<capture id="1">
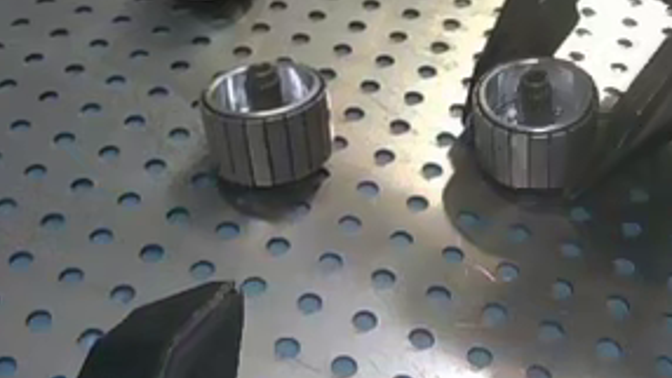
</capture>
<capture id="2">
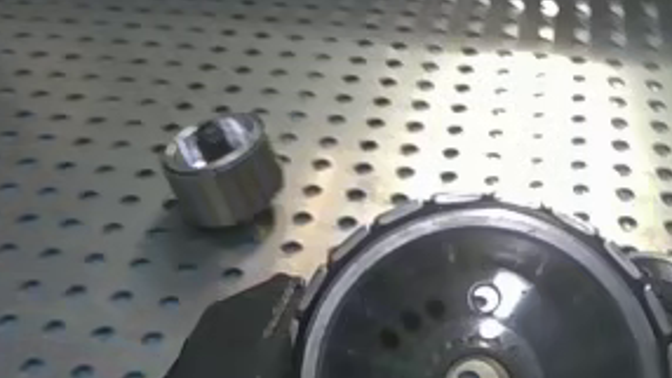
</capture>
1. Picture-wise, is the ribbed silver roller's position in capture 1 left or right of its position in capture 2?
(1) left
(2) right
2
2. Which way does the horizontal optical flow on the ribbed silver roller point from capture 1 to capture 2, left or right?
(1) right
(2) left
2
